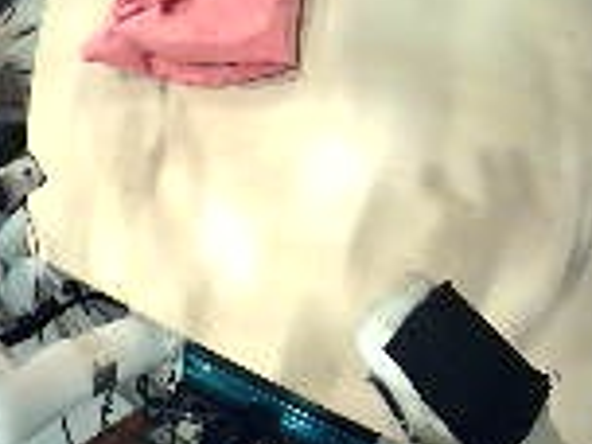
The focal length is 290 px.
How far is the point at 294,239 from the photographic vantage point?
29.9cm

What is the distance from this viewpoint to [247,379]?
0.37 meters

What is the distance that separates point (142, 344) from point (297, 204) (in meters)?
0.30

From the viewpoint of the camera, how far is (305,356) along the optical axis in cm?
29.7

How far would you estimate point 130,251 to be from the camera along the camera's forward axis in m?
0.39

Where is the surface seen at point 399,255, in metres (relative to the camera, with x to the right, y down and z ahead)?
(0.092, 0.026, 0.265)

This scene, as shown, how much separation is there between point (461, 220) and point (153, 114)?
1.185ft

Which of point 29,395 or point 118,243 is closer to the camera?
point 29,395

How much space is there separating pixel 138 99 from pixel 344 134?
279 mm

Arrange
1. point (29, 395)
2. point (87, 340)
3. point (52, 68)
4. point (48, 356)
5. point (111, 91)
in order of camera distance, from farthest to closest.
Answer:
point (52, 68) → point (111, 91) → point (87, 340) → point (48, 356) → point (29, 395)

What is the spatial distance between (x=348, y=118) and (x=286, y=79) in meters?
0.07

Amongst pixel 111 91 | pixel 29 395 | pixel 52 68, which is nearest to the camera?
pixel 29 395

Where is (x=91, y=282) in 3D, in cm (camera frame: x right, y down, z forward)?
(-35.9, 9.3, 43.0)

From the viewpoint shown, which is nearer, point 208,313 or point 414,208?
point 414,208

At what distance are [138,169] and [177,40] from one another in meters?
0.19

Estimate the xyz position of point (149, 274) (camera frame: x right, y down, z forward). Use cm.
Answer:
(-20.3, 6.8, 37.3)

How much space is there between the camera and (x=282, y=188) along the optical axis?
0.989 feet

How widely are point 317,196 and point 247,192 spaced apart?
2.98 inches

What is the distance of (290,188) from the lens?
299 millimetres

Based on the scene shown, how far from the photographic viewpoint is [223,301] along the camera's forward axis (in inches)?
13.07

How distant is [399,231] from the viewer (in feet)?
0.87

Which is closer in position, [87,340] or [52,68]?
[87,340]

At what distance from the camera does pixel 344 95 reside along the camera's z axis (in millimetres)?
277
